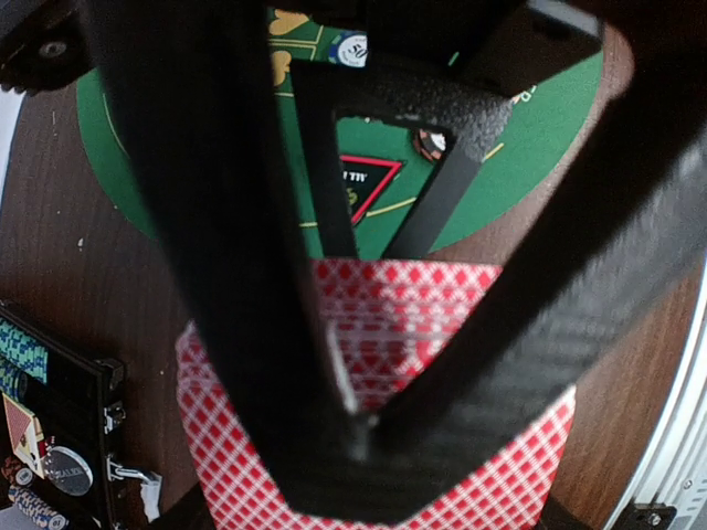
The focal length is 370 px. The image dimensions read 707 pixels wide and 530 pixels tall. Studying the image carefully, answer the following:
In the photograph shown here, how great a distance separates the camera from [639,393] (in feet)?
0.748

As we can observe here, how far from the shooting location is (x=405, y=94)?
0.099 m

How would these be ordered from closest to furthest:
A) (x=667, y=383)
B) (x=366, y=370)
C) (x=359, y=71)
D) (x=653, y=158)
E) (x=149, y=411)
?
(x=653, y=158), (x=366, y=370), (x=359, y=71), (x=667, y=383), (x=149, y=411)

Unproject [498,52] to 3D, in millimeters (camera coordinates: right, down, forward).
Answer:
(29, -48, 67)

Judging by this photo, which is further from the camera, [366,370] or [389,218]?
[389,218]

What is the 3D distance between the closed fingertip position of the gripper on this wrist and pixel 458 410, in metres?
0.073

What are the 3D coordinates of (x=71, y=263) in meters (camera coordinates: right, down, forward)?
(-0.271, -0.012, 0.272)

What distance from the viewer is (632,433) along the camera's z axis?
230 millimetres

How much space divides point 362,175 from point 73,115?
300 mm

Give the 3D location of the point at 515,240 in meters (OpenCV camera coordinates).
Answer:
(0.101, -0.024, 0.232)

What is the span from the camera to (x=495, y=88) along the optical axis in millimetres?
92

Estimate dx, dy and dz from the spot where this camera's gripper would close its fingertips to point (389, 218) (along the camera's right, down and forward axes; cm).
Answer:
(1.6, -9.1, 14.4)

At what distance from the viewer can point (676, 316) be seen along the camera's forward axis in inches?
8.68

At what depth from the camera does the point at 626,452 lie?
232mm

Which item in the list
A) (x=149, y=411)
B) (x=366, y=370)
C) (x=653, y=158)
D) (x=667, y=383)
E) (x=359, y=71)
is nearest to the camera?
(x=653, y=158)

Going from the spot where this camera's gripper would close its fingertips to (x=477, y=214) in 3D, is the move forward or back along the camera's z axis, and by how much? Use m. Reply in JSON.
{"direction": "forward", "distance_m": 0.139}

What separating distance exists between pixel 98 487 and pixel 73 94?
15.11 inches

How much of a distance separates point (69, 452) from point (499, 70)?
453mm

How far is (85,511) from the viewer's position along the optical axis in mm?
275

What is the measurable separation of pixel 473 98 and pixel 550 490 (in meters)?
0.292

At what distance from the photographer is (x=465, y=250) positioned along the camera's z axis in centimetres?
23.6

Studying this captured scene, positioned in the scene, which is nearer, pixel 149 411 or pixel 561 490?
pixel 561 490

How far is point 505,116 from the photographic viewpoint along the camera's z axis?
0.329ft

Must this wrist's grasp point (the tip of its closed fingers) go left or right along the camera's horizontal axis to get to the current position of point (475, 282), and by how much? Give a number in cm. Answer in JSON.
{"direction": "right", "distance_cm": 1.6}

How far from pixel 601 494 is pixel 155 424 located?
392 millimetres

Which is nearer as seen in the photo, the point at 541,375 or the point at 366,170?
the point at 541,375

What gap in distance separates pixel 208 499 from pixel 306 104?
10.2cm
